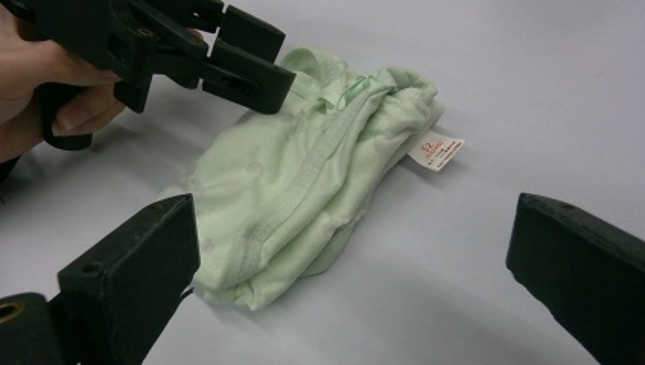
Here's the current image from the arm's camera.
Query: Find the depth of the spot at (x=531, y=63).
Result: Around 0.195 m.
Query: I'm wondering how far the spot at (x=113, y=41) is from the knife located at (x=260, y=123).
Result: I can't see the knife here.
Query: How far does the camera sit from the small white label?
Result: Around 0.163 m.
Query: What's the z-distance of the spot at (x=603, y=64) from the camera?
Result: Around 0.185 m.
